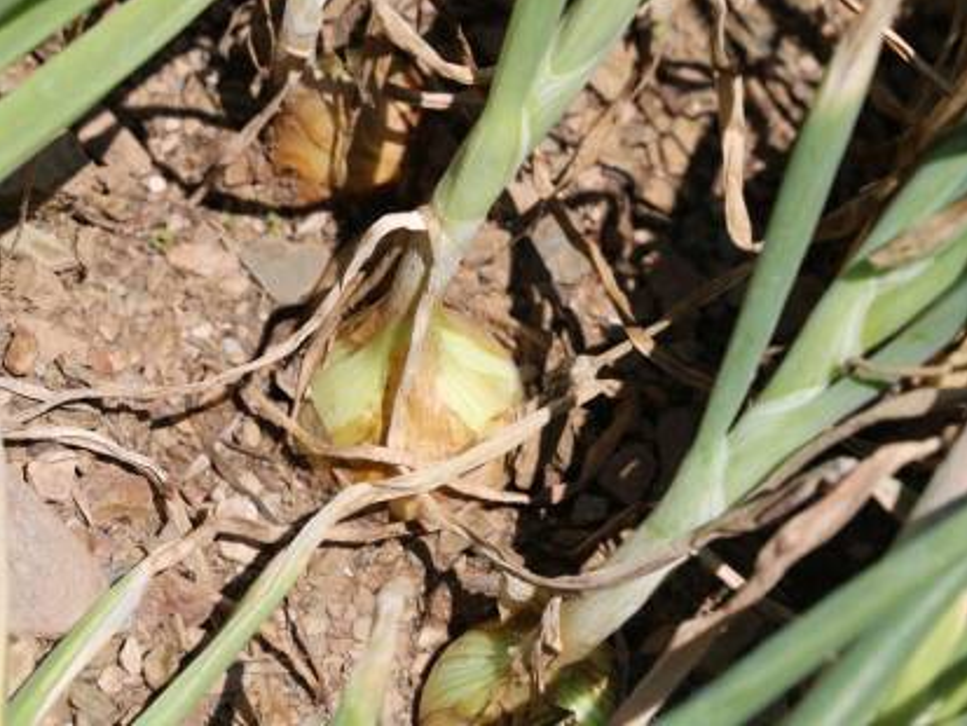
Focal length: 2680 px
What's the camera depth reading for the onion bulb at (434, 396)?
The depth at the onion bulb at (434, 396) is 0.835 m.
